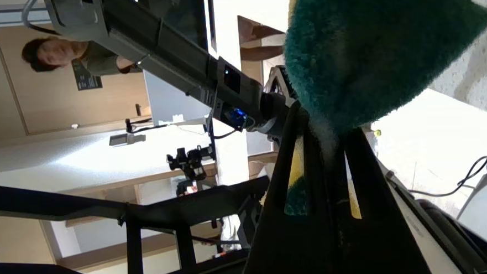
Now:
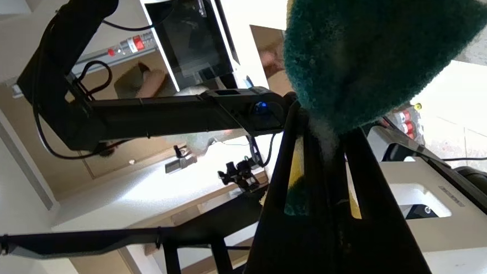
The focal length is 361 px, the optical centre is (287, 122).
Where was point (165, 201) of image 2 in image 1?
[102, 174]
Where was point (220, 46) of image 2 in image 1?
[201, 28]
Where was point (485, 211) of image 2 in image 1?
[442, 246]
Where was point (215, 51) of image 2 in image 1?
[195, 31]
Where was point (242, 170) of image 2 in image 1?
[192, 159]
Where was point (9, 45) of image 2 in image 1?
out of view
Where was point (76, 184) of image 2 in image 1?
[6, 137]
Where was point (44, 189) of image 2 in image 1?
out of view
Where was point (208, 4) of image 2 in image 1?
out of view
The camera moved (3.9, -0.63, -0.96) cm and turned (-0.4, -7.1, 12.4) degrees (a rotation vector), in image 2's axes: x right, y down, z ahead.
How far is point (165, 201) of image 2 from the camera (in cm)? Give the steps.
In image 1: (102, 174)
Lens distortion: small
Corrected for the turn = (102, 174) rotated by (0.4, 7.1, -12.4) degrees = (169, 201)
Disparity in x = 169 - 165 = 4 px, too small to triangulate
Estimated depth: about 341.7 cm
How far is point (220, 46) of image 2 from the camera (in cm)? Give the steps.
In image 1: (201, 28)
Lens distortion: small
Corrected for the turn = (201, 28) rotated by (0.4, 7.1, -12.4) degrees = (229, 43)
Disparity in x = 229 - 220 = 9 px, too small to triangulate
Estimated depth: about 154.6 cm
